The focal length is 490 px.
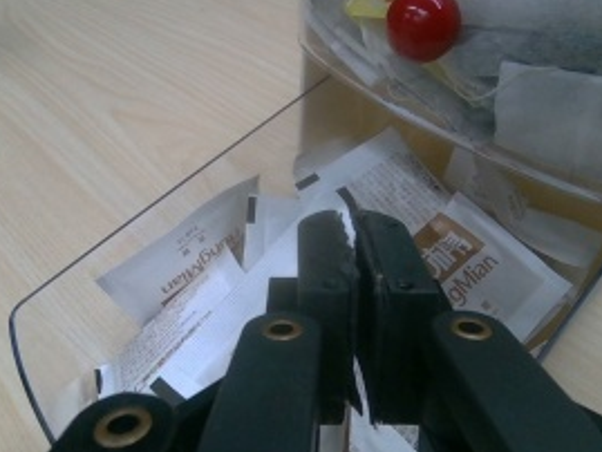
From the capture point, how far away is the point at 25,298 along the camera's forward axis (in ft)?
0.70

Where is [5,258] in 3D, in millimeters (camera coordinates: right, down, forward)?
(-144, 16, 236)

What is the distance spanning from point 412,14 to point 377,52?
32 millimetres

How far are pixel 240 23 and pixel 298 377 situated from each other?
1.350ft

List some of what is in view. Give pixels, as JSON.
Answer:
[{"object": "clear tray", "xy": [164, 211]}]

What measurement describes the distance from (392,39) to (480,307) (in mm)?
88

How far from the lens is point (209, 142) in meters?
0.30

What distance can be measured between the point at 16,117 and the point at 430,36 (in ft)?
0.98

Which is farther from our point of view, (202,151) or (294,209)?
(202,151)

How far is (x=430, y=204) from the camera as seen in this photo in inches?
6.97

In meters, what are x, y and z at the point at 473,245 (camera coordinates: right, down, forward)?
(0.058, 0.006, 0.165)

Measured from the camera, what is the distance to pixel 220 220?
0.18 meters

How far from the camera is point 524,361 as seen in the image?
6.3 cm

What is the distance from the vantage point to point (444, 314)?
74 mm

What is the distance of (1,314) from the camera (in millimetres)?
215

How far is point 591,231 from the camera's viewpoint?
0.16 metres

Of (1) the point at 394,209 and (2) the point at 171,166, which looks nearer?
(1) the point at 394,209

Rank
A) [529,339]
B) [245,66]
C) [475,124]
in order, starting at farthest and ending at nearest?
[245,66], [529,339], [475,124]
